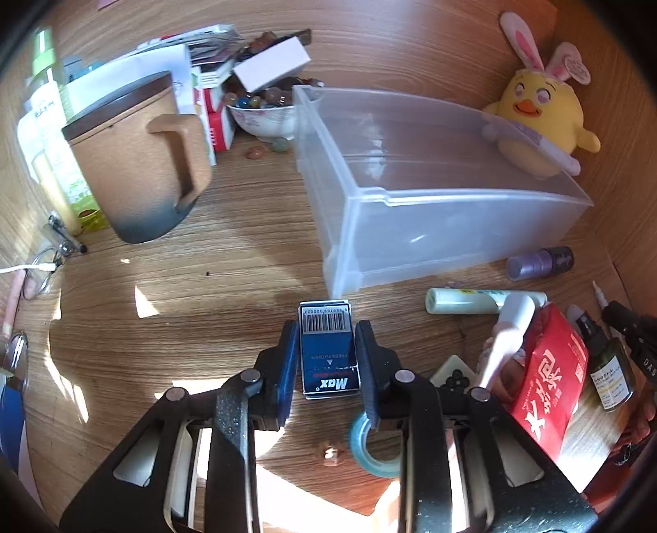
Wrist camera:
spatial distance the brown mug at <132, 164> to the point at <303, 418> - 173 millimetres
depth at the teal tape roll at <372, 445> - 99 millimetres
lens-to-point at <303, 418> distance - 106 millimetres
depth to the point at <155, 133> - 108 millimetres
the small blue Max staple box at <327, 351> depth from viewpoint - 106 millimetres
depth at the brown mug at <132, 164> - 109 millimetres
the point at <195, 185> depth - 132 millimetres
